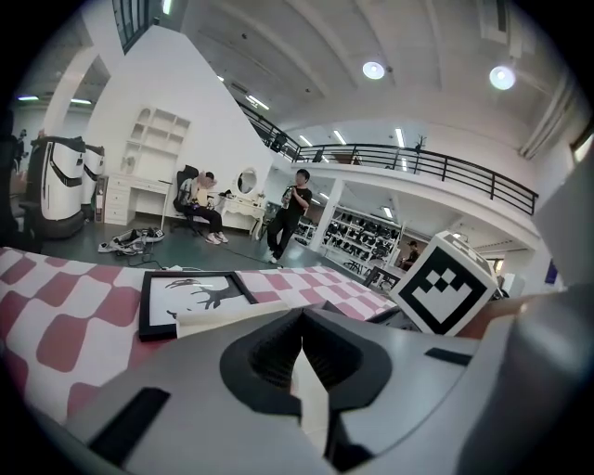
- Which one is closer to the lens, the spot at pixel (384, 306) or the spot at pixel (224, 248), in this image?
- Should be the spot at pixel (384, 306).
- Find the distance between the spot at pixel (368, 332) and the camera.
- It's 0.06 metres away.
- From the camera's point of view, is the spot at pixel (244, 139) more than 4 metres away?
- No
- Is the spot at pixel (377, 162) at less than 5 metres from the camera?
- Yes
- What's the depth to the spot at pixel (264, 220)?
- That's 3.47 metres.
- Distance of the spot at pixel (264, 230) from the lens?
- Maybe 3.58 metres.
